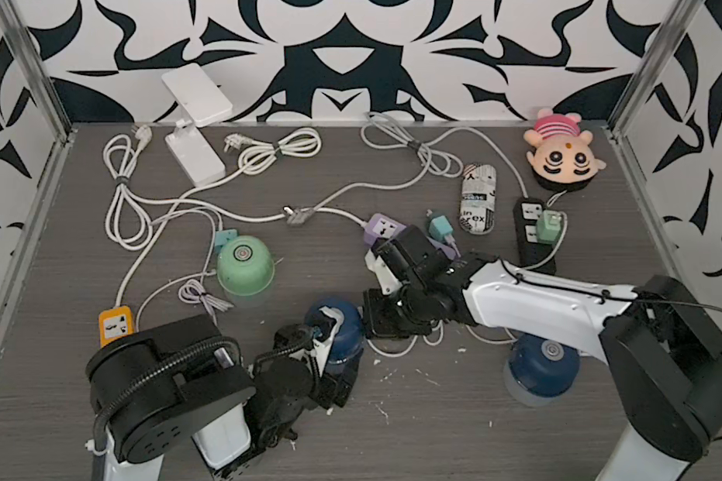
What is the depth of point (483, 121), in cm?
126.5
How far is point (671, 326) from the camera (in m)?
0.524
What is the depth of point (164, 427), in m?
0.471
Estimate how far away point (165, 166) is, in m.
1.152
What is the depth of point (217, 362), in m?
0.571
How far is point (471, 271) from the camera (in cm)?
66.1
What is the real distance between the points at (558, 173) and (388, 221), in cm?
32.5
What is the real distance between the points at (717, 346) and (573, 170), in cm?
60.0
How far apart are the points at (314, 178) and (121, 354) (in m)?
0.670
